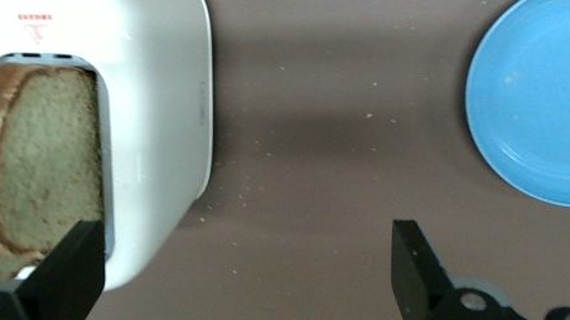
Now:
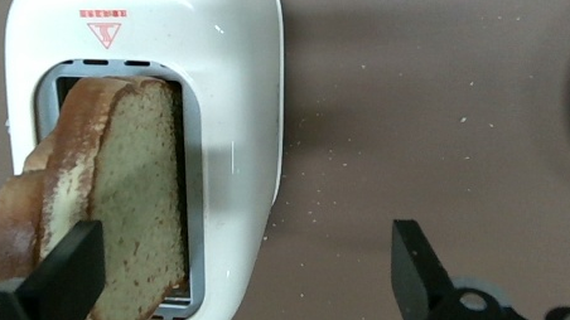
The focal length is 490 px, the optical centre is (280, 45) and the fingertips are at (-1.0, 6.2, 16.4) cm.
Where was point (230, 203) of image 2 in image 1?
[134, 170]
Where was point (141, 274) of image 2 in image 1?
[51, 215]
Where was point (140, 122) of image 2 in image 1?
[53, 98]
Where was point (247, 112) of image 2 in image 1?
[151, 98]
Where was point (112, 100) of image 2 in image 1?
[23, 77]
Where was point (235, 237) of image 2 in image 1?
[141, 200]
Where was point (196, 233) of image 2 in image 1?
[109, 195]
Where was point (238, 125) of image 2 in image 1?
[143, 108]
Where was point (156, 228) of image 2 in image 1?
[70, 184]
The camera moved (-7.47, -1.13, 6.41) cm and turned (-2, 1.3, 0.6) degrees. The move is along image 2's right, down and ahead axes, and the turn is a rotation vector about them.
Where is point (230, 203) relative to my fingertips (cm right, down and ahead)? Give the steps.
Match in image 1: (134, 170)
Lens distortion: small
Without the rotation = (134, 170) rotated by (2, -1.3, -0.6) degrees = (124, 154)
Disparity in x = 124 - 230 = -106 px
Pixels from centre = 124 - 280 = -156 px
Depth = (focal length × move right - pixels from centre × move ahead) / disparity = (490 × (-7.47) - (-156) × 6.41) / (-106) = (-3660.3 - (-999.96)) / (-106) = -2660.34 / (-106) = 25.1 cm
Right of the camera = (x - centre x) × depth / focal length = (230 - 280) × 25.1 / 490 = -2.6 cm
Down from the camera = (y - centre y) × depth / focal length = (203 - 45) × 25.1 / 490 = 8.1 cm
Offset = (right, down, depth) - fingertips = (-2.6, 8.1, 25.1) - (-1.0, 6.2, 16.4) = (-1.6, 1.9, 8.7) cm
Between the fingers? no
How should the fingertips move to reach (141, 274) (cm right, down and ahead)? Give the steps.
Match in image 1: (51, 215)
Lens distortion: small
Without the rotation = (51, 215) rotated by (2, -1.3, -0.6) degrees = (42, 200)
Disparity in x = 42 - 141 = -99 px
Pixels from centre = 42 - 280 = -238 px
Depth = (focal length × move right - pixels from centre × move ahead) / disparity = (490 × (-7.47) - (-238) × 6.41) / (-99) = (-3660.3 - (-1525.58)) / (-99) = -2134.72 / (-99) = 21.6 cm
Right of the camera = (x - centre x) × depth / focal length = (141 - 280) × 21.6 / 490 = -6.1 cm
Down from the camera = (y - centre y) × depth / focal length = (274 - 45) × 21.6 / 490 = 10.1 cm
Offset = (right, down, depth) - fingertips = (-6.1, 10.1, 21.6) - (-1.0, 6.2, 16.4) = (-5.1, 3.9, 5.2) cm
Between the fingers? no
